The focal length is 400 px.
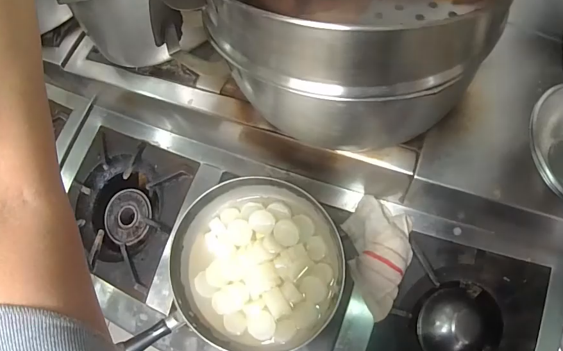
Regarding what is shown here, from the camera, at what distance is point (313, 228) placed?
0.662 meters

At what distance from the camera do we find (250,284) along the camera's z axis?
648 millimetres

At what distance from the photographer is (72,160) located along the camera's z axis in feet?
2.852

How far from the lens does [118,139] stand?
85.1 centimetres

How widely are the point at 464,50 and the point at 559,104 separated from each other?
0.672 feet

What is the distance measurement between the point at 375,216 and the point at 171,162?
0.429 metres

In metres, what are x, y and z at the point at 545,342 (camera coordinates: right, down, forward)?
(0.452, 0.316, 0.548)

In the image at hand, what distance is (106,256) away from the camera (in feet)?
2.570

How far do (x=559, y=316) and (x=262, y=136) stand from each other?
66.6 centimetres

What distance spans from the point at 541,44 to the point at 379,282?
0.546m

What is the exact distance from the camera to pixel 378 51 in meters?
0.432

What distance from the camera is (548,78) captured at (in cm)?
59.2

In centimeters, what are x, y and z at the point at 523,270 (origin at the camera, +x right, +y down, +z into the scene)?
(43.0, 18.4, 60.9)

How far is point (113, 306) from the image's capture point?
731mm

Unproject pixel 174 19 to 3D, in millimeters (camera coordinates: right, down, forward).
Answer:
(-136, -179, 435)

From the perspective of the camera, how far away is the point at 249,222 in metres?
0.683

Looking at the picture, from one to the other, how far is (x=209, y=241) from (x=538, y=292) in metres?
0.600
